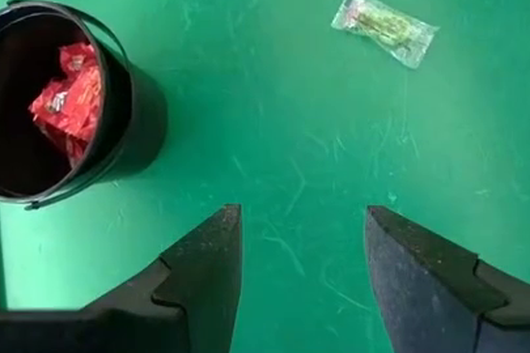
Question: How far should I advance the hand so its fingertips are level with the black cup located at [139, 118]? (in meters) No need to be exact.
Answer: 0.22

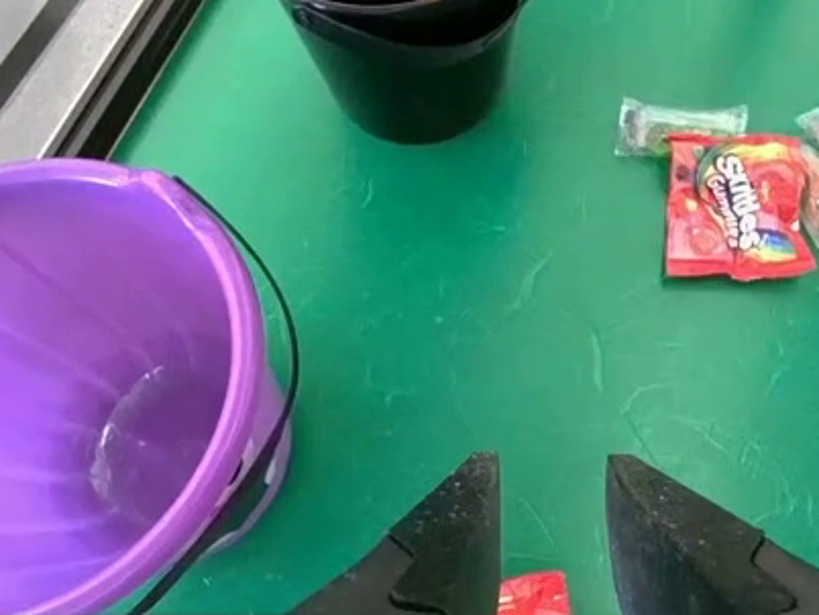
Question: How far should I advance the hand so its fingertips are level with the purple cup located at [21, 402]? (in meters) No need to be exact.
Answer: 0.18

